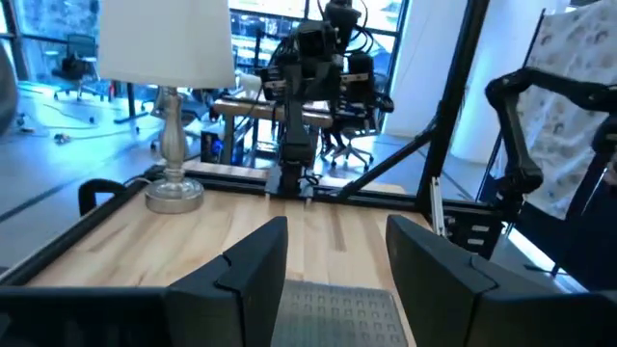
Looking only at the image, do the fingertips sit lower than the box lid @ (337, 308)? no
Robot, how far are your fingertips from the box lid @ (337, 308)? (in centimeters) 32.3
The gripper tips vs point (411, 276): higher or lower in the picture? higher
